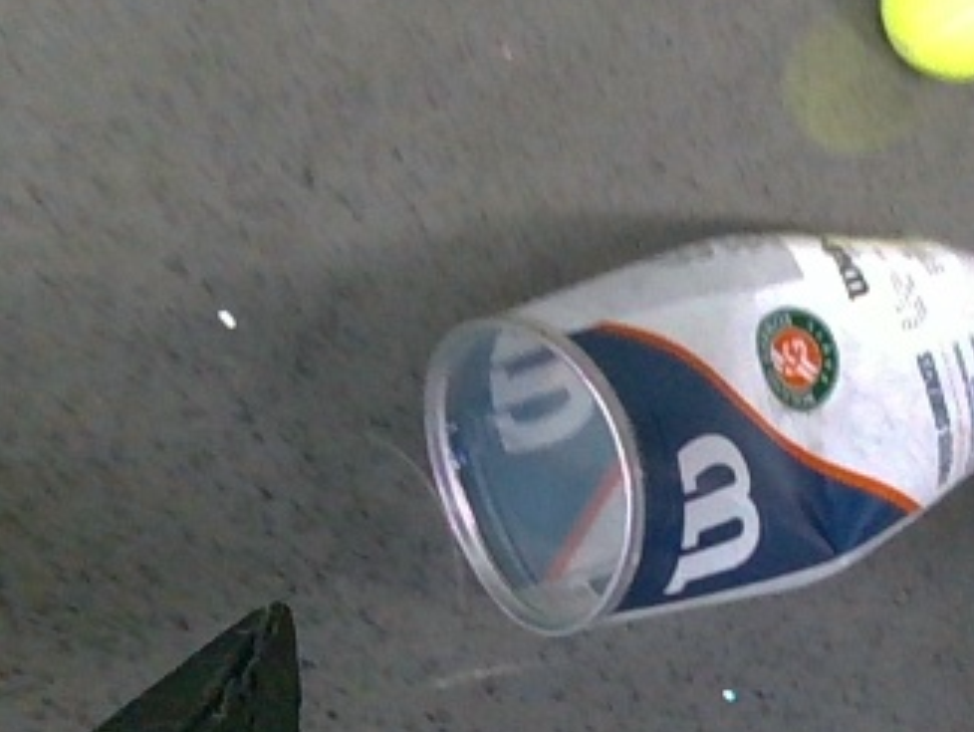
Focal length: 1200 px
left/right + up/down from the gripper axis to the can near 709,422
0.2 centimetres right and 7.4 centimetres down
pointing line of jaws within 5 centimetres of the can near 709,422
No
